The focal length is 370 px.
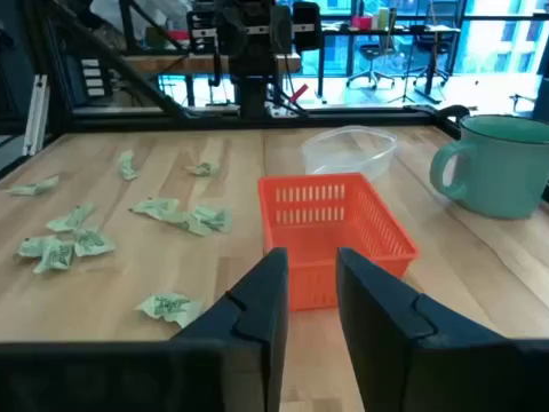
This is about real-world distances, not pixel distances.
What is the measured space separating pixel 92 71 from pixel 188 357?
2.051 meters

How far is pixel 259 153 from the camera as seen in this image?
0.609 m

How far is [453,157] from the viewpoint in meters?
0.437

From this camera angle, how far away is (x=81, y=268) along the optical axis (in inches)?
13.71

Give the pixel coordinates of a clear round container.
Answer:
[350, 149]

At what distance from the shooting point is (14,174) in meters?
0.543

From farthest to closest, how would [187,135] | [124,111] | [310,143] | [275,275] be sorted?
[124,111], [187,135], [310,143], [275,275]

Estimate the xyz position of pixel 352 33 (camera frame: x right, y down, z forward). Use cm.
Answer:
(84.2, -184.7, 395.2)

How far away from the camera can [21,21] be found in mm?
621

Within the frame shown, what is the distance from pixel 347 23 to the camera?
406.1 cm

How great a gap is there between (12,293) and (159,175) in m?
0.254

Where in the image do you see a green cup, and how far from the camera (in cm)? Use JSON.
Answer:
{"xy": [502, 164], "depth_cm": 38.9}

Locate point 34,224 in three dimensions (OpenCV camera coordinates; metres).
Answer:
(-0.265, 0.021, 0.417)

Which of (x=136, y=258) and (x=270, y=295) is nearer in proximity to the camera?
(x=270, y=295)

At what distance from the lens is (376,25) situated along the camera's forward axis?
3970mm

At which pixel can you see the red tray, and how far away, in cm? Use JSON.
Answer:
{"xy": [333, 223], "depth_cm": 40.8}

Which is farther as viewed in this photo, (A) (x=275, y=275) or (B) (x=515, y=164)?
(B) (x=515, y=164)

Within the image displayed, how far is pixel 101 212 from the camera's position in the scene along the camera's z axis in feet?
1.450

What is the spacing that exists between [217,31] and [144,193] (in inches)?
9.43

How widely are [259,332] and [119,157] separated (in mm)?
598
